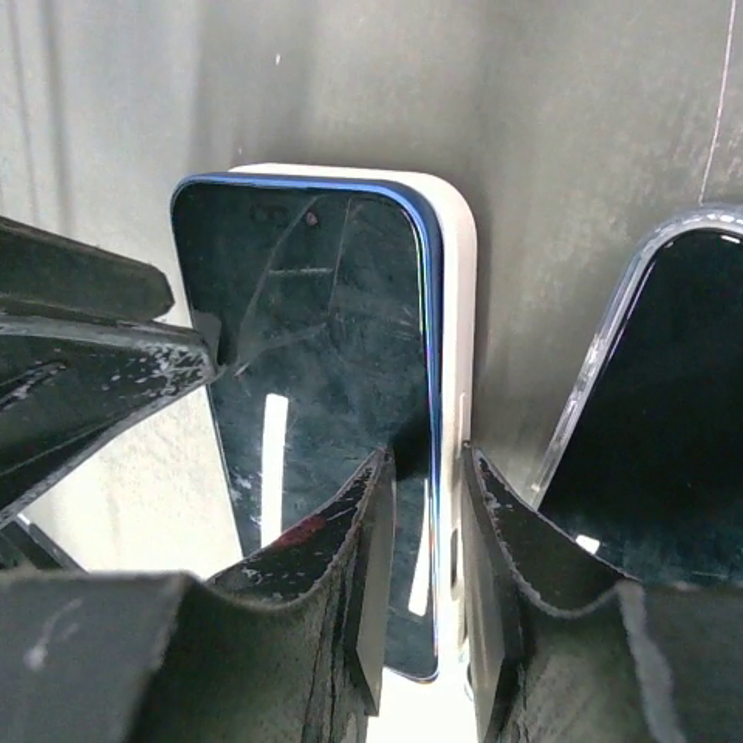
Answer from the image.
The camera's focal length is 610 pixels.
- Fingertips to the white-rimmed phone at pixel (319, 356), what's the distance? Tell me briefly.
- Right now, the white-rimmed phone at pixel (319, 356) is 3.6 centimeters from the gripper tips.
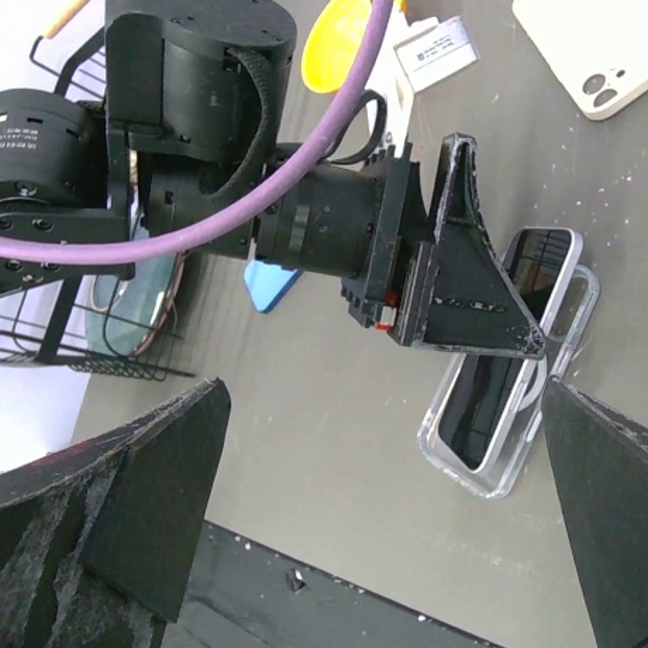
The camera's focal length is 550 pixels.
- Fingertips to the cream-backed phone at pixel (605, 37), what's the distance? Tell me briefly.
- Right now, the cream-backed phone at pixel (605, 37) is 34.3 centimeters from the gripper tips.
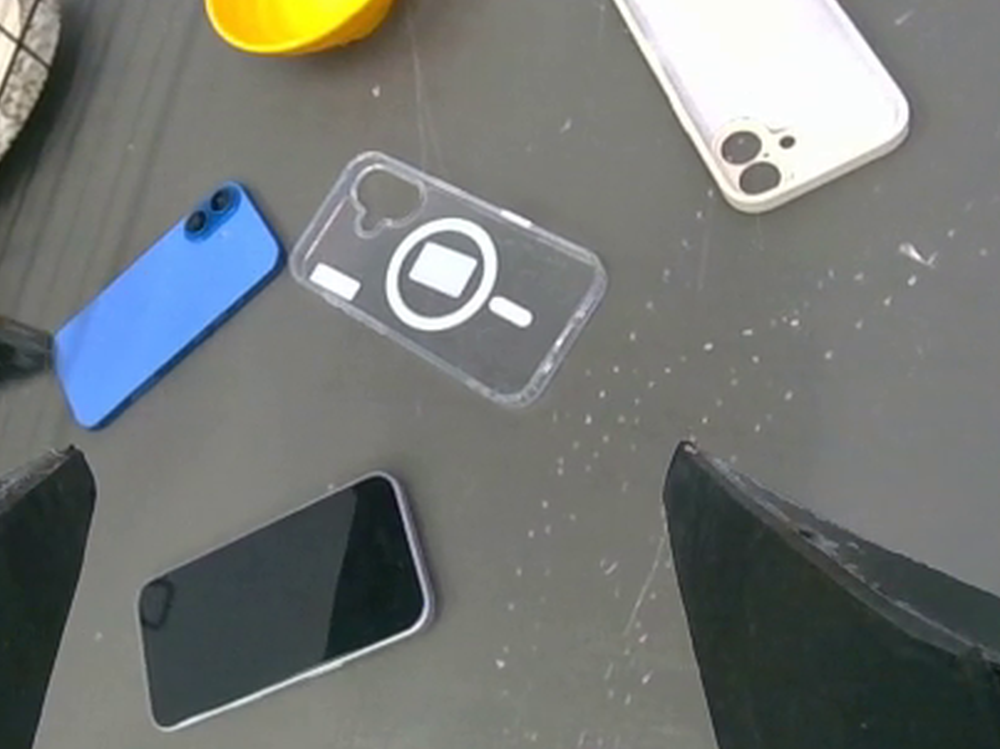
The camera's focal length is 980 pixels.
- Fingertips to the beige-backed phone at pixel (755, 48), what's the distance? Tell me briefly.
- Right now, the beige-backed phone at pixel (755, 48) is 34.3 centimeters from the gripper tips.
